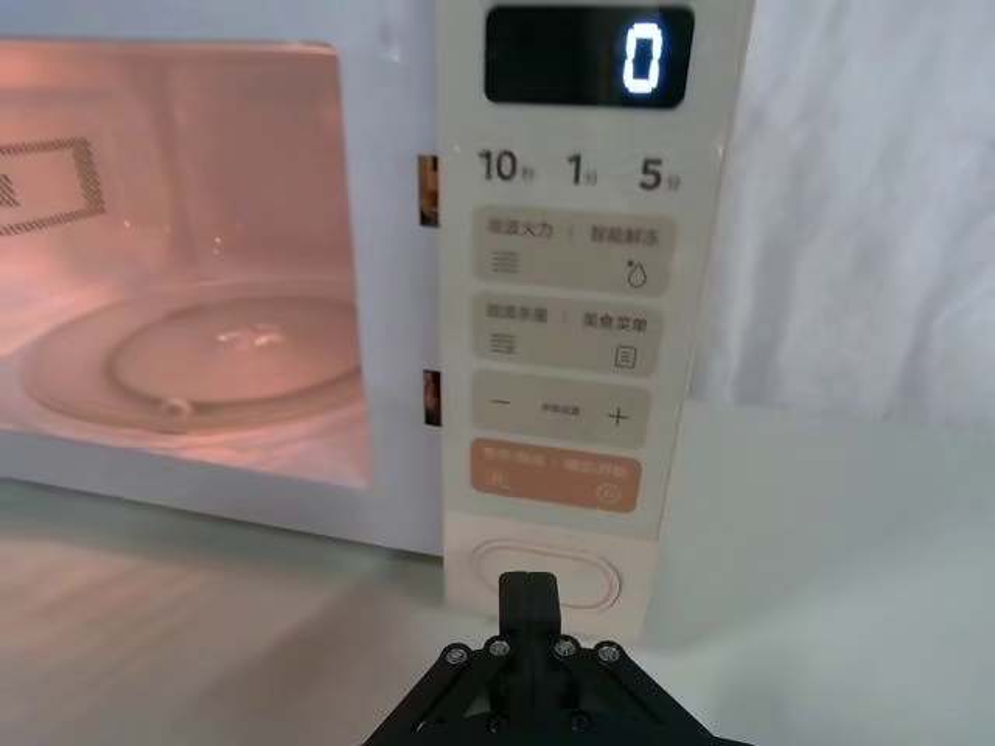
As the crow flies, the display at [588, 55] to the orange key at [551, 476] is 13.0 centimeters.
Comparing the orange key with the display, the nearer to the camera is the display.
Based on the photo, the length of the orange key is estimated at 5.8 centimeters.
From the lens, the button is about 23.0 centimeters away.
